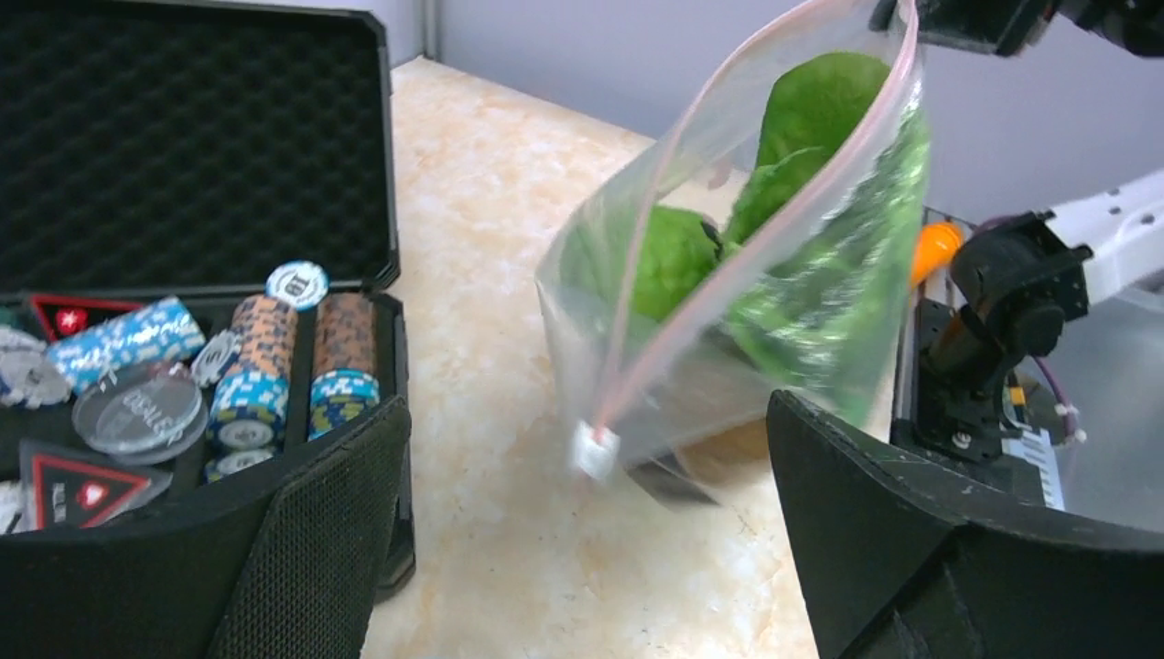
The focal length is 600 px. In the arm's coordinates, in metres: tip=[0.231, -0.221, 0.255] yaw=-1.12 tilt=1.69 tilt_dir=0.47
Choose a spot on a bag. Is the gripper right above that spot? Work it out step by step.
Bag: pixel (777, 246)
Spot straight below the gripper: below the picture
Error right in the picture ≈ 0.047 m
Error up in the picture ≈ 0.036 m
Picture right, in the arm's axes = (cos(yaw), sin(yaw)) = (cos(-1.12), sin(-1.12)) = (0.436, -0.900)
Picture up, in the arm's axes = (-sin(yaw), cos(yaw)) = (0.900, 0.436)
Move = error right * picture right + error up * picture up = 0.047 * (0.436, -0.900) + 0.036 * (0.900, 0.436) = (0.053, -0.027) m
New position = tip + move = (0.231, -0.221) + (0.053, -0.027) = (0.284, -0.248) m
Length of the move = sqrt(0.053^2 + (-0.027)^2) = 0.059 m
Lined up (within 0.02 m)? 0.059 >= 0.02, so no
